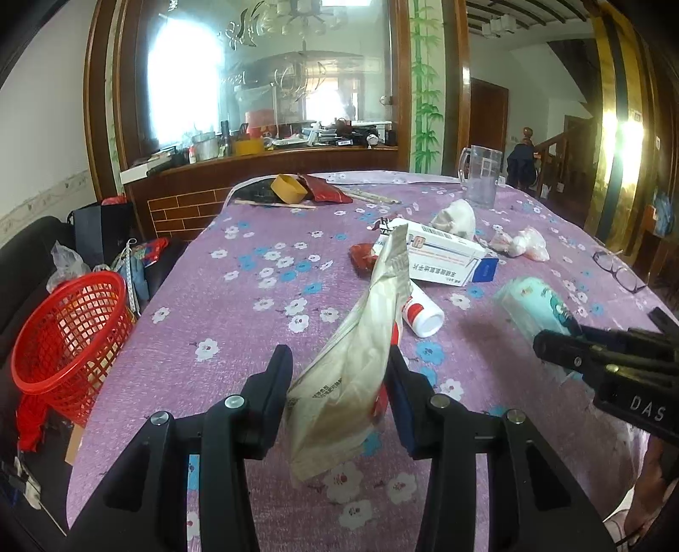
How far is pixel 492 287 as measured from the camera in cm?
27.5

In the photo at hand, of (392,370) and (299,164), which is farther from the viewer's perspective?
(299,164)

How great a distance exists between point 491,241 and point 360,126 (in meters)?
0.763

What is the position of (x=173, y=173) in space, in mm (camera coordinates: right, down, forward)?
(-661, -445, 827)

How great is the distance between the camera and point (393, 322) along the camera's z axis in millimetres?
107

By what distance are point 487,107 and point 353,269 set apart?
511.6cm

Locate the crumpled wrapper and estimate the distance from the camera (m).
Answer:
(361, 365), 0.097 m

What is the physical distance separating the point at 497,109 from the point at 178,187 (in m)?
5.160

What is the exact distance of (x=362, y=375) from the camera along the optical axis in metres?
0.094

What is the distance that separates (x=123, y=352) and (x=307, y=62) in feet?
3.676

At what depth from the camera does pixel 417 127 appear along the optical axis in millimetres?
934

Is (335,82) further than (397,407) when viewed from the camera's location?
Yes

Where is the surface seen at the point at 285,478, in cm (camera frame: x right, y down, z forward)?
(-3.1, 11.4, 11.9)

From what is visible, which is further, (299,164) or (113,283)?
(299,164)

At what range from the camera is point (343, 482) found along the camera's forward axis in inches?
4.65

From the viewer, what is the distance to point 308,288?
0.905 ft

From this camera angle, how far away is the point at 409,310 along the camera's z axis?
0.212 metres

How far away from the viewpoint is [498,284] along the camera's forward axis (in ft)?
0.917

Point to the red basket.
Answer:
(70, 336)
